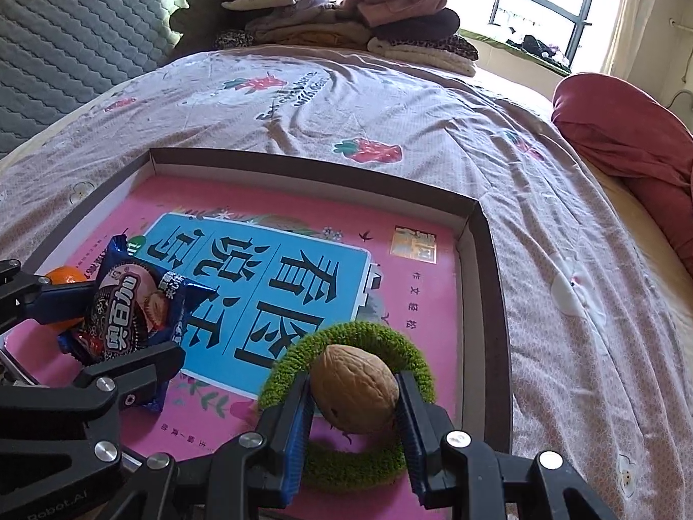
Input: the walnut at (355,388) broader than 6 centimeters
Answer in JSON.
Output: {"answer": false}
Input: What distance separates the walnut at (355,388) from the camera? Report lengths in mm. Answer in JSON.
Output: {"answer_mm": 100}
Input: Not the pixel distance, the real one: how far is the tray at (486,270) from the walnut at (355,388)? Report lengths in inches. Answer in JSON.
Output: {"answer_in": 4.8}
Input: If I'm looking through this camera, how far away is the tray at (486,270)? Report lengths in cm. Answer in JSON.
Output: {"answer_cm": 17.8}
